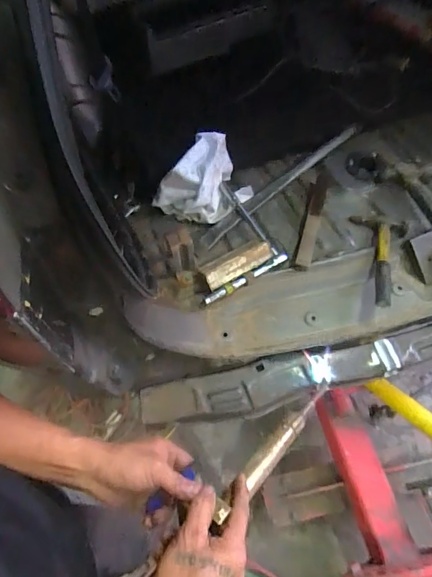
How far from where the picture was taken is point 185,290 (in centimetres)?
72.5

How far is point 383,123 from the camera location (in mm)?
972

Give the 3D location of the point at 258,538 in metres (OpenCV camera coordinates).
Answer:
(0.114, 0.705, 1.166)

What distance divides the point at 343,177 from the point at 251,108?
0.268 metres

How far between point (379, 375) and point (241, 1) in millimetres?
840

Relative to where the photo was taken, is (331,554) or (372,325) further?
(331,554)

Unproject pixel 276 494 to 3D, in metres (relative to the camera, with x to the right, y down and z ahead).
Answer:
(0.168, 0.581, 1.165)

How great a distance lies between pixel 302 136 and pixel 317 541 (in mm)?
1155

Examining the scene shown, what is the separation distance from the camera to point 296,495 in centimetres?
115.8

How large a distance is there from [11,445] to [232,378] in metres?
0.371

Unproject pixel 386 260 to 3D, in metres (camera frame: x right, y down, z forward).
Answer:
(0.311, -0.058, 0.720)

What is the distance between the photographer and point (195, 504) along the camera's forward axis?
414mm

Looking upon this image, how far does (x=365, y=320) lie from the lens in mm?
698

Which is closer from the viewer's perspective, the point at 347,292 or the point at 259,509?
the point at 347,292

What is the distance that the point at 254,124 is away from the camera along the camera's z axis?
0.868 metres

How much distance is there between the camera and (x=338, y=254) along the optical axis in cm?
77.8

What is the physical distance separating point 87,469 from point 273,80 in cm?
82.5

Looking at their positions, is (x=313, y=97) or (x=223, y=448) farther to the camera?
(x=223, y=448)

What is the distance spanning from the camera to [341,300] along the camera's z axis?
719 mm

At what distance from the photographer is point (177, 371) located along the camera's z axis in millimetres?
671

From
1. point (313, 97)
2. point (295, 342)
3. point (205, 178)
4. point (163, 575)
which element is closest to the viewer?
point (163, 575)

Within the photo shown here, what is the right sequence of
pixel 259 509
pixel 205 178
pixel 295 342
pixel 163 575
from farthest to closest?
pixel 259 509
pixel 205 178
pixel 295 342
pixel 163 575

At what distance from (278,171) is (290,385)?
49.2cm
